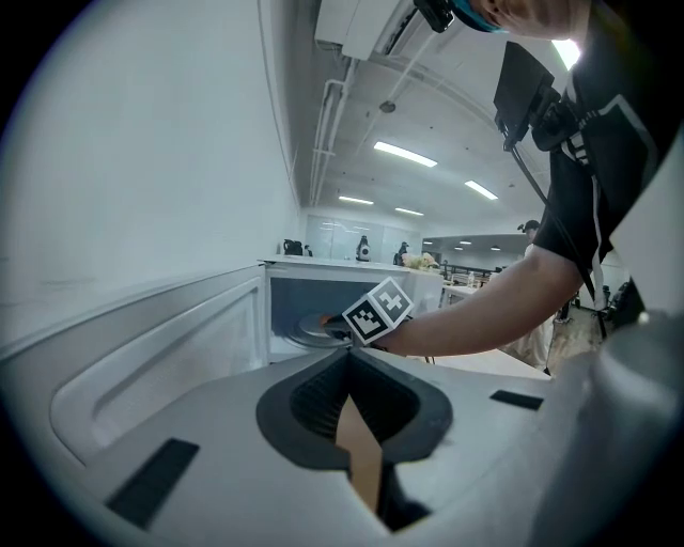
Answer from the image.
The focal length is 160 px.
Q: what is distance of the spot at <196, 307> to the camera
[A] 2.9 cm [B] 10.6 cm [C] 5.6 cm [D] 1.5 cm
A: [B] 10.6 cm
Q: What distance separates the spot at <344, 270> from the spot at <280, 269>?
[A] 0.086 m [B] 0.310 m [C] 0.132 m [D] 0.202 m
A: [C] 0.132 m
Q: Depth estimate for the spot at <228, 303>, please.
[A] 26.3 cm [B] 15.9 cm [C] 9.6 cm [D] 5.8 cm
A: [B] 15.9 cm
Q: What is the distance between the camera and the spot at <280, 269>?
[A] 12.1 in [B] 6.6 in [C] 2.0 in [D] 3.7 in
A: [A] 12.1 in
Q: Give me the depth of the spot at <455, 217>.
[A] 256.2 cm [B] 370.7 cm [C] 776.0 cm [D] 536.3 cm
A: [D] 536.3 cm
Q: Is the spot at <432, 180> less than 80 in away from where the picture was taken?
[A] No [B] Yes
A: [A] No
